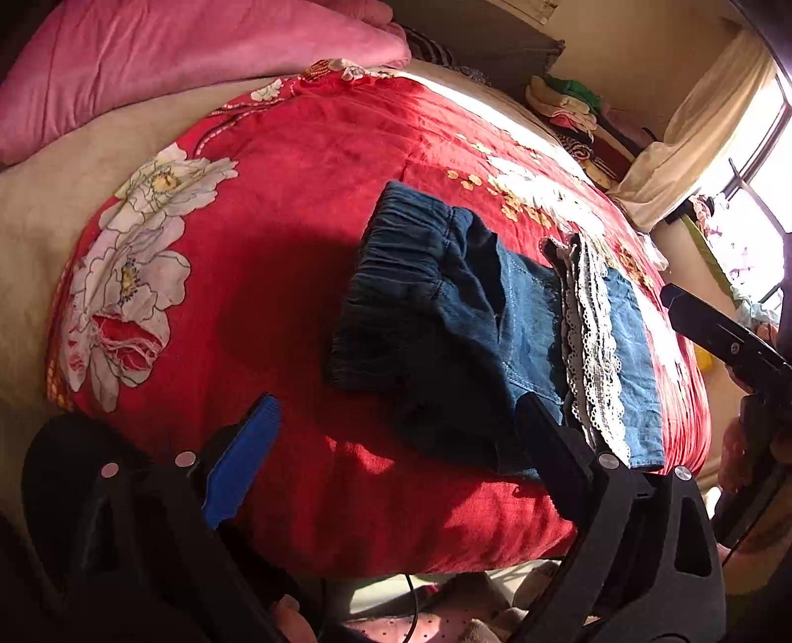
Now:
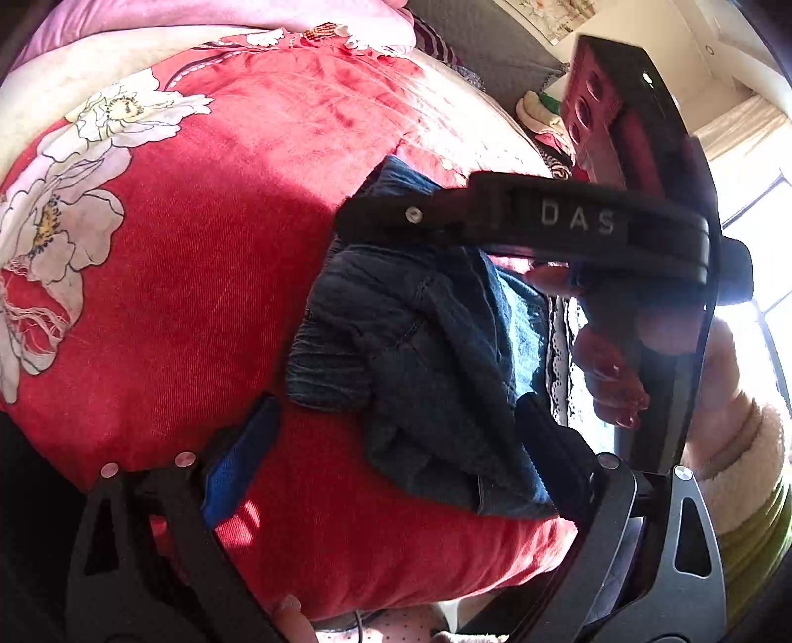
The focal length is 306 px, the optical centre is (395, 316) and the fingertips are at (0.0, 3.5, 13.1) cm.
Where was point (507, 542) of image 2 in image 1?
[540, 505]
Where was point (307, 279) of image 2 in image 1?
[339, 294]
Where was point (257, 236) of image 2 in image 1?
[295, 269]
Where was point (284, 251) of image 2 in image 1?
[318, 277]
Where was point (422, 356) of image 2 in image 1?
[434, 349]
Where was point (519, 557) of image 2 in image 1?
[556, 521]
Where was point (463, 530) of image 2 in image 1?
[491, 492]
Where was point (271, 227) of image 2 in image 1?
[305, 261]
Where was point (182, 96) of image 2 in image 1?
[210, 162]
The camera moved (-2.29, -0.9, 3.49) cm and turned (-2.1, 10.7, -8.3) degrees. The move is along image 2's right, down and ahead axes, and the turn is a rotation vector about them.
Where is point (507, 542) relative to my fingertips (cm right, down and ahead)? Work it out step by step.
Match in image 1: (540, 505)
Lens distortion: large, but it has little effect on this depth
Corrected for the turn = (540, 505) rotated by (2.1, -10.7, 8.3) degrees = (448, 493)
Shift in x = 448 − 507 = -59 px
Pixels from centre = 448 − 395 = 53 px
Depth = (focal length × move right − pixels from centre × move ahead) / shift = (306 × (-2.29) − 53 × 3.49) / (-59) = (-700.74 − 184.97) / (-59) = -885.71 / (-59) = 15.0 cm
Right of the camera ≈ 7.3 cm
Down from the camera ≈ 14.9 cm
From the fingertips = (right, down, depth) − fingertips = (7.3, 14.9, 15.0) − (0.0, 3.5, 13.1) = (7.3, 11.4, 1.9) cm
Between the fingers? no
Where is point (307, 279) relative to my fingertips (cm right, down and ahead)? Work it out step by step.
Match in image 1: (339, 294)
Lens distortion: small
Corrected for the turn = (339, 294) rotated by (2.1, -10.7, 8.3) degrees = (282, 269)
Shift in x = 282 − 307 = -25 px
Pixels from centre = 282 − 395 = -113 px
Depth = (focal length × move right − pixels from centre × move ahead) / shift = (306 × (-2.29) − (-113) × 3.49) / (-25) = (-700.74 − (-394.37)) / (-25) = -306.37 / (-25) = 12.3 cm
Right of the camera ≈ -3.7 cm
Down from the camera ≈ -1.5 cm
From the fingertips = (right, down, depth) − fingertips = (-3.7, -1.5, 12.3) − (0.0, 3.5, 13.1) = (-3.7, -5.0, -0.8) cm
Between the fingers? no
